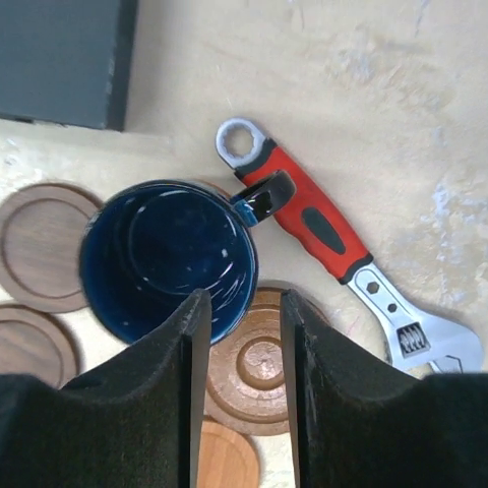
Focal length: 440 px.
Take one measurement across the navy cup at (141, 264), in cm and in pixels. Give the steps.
Real size ≈ 8.7 cm
Opposite edges: (79, 269), (256, 256)
Size in pixels = √((256 - 79)² + (269 - 256)²) = 177 px
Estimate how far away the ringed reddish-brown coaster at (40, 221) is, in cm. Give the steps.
Real size ≈ 8.7 cm
Opposite edges: (31, 307), (49, 183)
Size in pixels = √((49 - 31)² + (307 - 183)²) = 125 px
Depth = focal length · real size / size in pixels = 440 · 8.7 / 125 = 30.6 cm
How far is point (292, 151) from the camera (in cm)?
30.1
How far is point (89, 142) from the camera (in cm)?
29.4
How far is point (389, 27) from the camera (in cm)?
28.9
